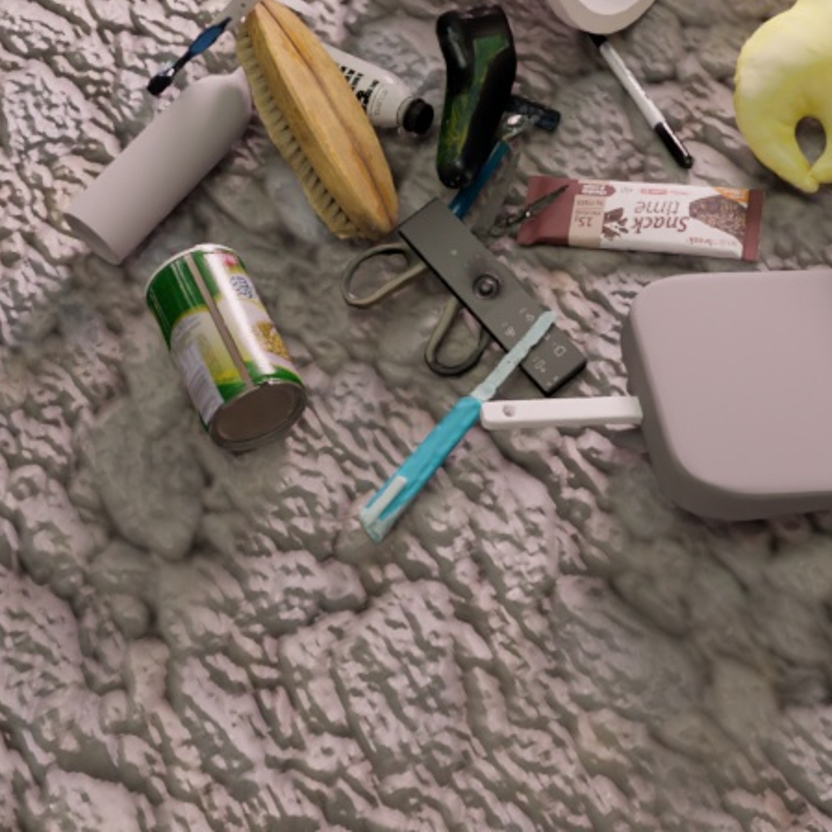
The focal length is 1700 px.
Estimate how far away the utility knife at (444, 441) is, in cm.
104.1
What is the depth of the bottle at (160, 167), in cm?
119.1
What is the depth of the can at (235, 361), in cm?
108.0
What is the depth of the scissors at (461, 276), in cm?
111.1
